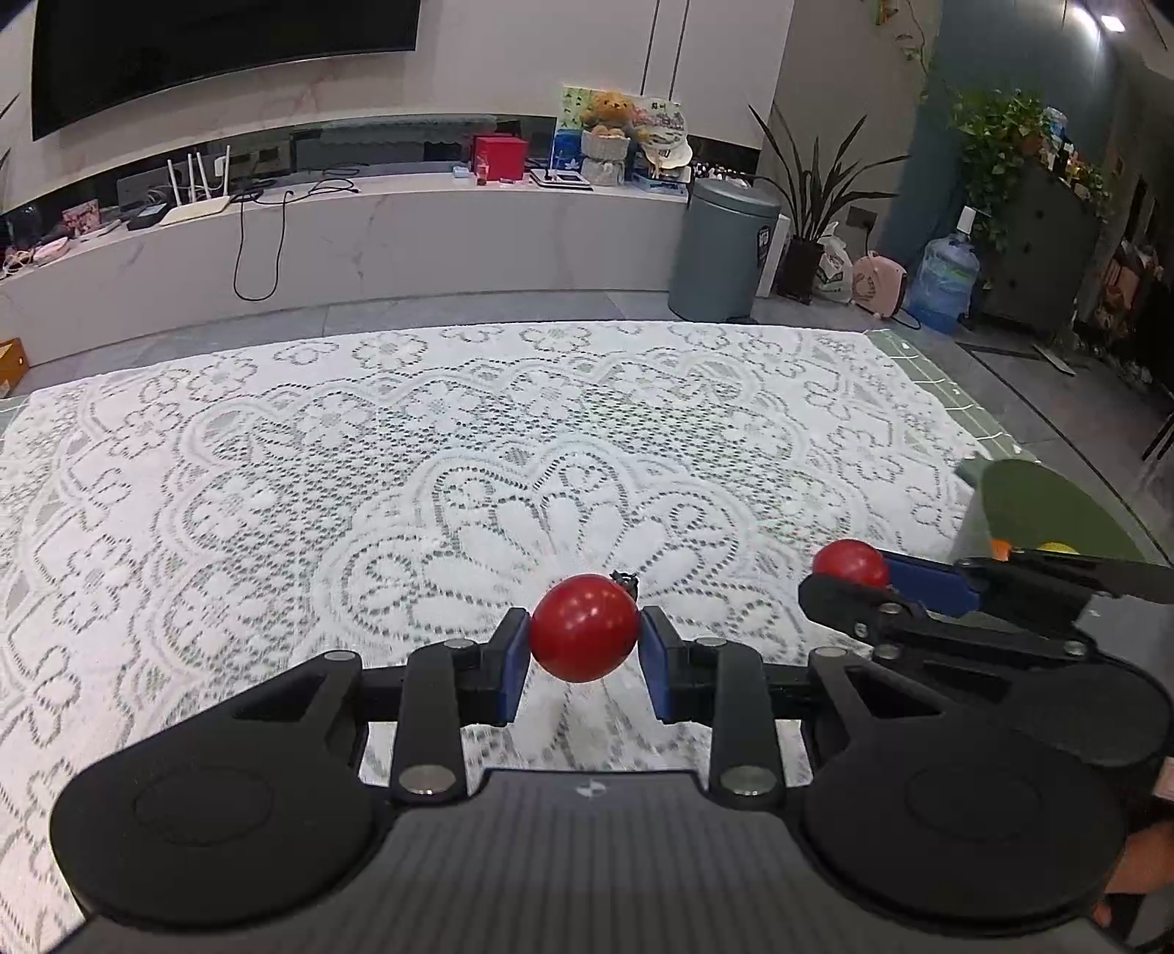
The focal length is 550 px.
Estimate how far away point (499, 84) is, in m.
1.26
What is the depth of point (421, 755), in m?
0.07
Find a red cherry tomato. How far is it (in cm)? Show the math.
Location: (585, 638)
Opposite edges: (584, 574), (584, 682)
Size in pixels = 682 - 574 = 108 px
Actual size: about 3.1 cm
Depth = focal length * actual size / size in pixels = 550 * 3.1 / 108 = 15.8 cm
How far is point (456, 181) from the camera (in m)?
1.30
